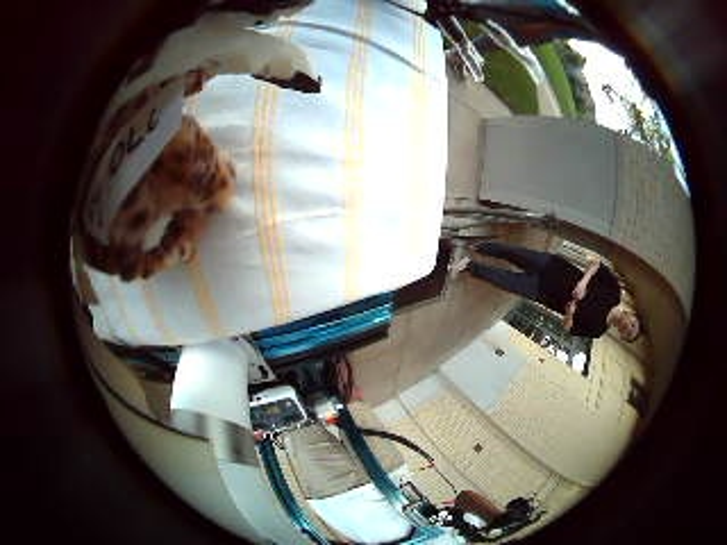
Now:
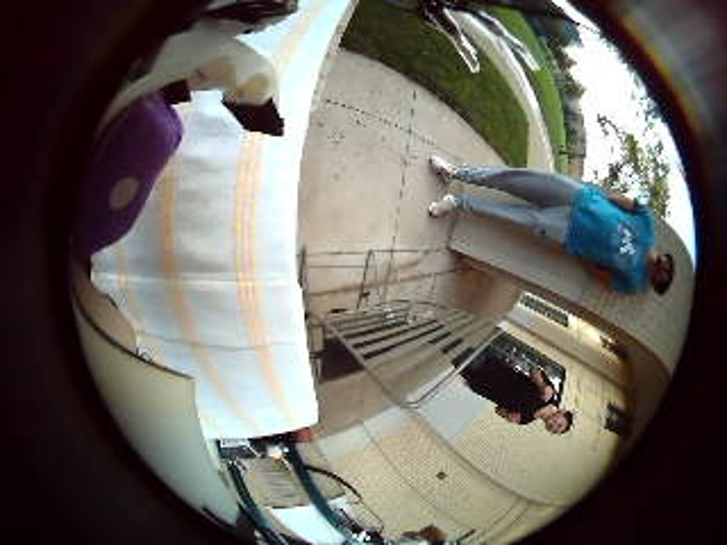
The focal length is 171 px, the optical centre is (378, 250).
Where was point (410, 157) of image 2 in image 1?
hidden
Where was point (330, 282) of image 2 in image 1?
hidden
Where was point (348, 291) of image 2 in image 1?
hidden
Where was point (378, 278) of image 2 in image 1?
hidden
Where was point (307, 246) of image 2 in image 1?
hidden
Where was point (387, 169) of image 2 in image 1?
hidden
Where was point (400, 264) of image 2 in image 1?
hidden
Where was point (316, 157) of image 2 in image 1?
hidden
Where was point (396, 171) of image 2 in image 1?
hidden
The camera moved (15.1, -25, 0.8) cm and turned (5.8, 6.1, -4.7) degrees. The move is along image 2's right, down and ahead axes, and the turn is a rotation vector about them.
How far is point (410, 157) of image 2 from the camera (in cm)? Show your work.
Same point in image 1: hidden, so can't triangulate
Estimated depth: about 102.8 cm
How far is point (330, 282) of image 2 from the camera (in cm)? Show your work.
Same point in image 1: hidden, so can't triangulate
Estimated depth: about 100.0 cm
